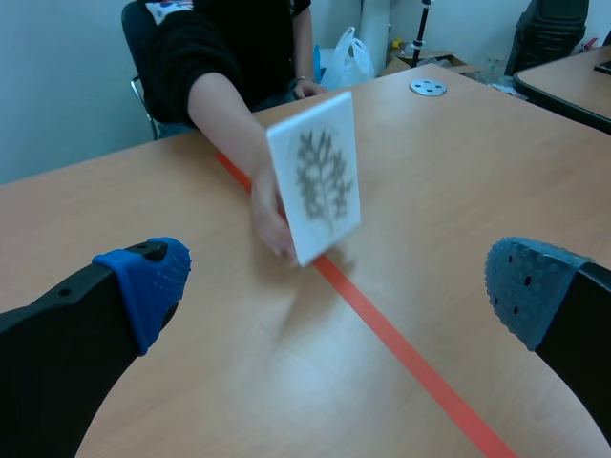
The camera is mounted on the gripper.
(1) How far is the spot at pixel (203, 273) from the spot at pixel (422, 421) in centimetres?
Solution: 26.7 centimetres
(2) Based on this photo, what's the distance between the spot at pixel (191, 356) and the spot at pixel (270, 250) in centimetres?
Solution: 15.2 centimetres
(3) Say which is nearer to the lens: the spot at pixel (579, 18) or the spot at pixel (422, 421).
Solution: The spot at pixel (422, 421)
